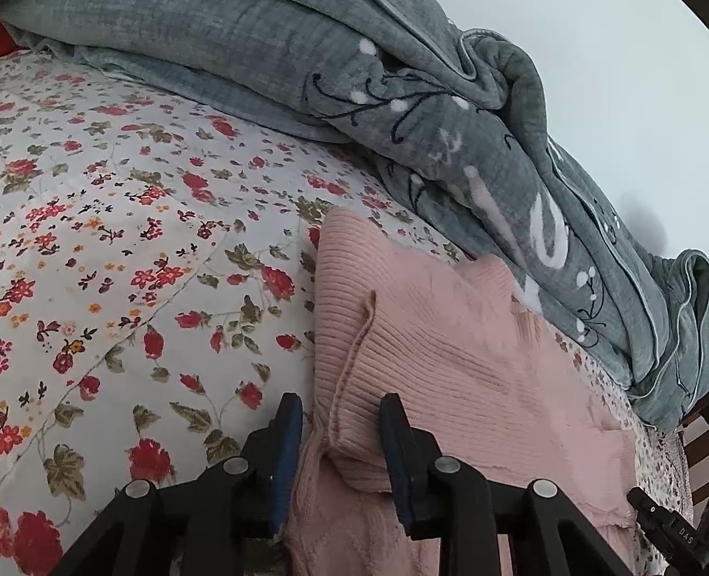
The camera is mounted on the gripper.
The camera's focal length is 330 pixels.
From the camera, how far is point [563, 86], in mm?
480 millimeters.

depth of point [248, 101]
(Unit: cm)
27.1 centimeters.

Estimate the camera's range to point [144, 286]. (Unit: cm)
11.0 centimeters.

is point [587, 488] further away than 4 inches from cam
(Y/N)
Y.

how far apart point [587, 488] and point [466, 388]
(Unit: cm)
14.5 centimeters.

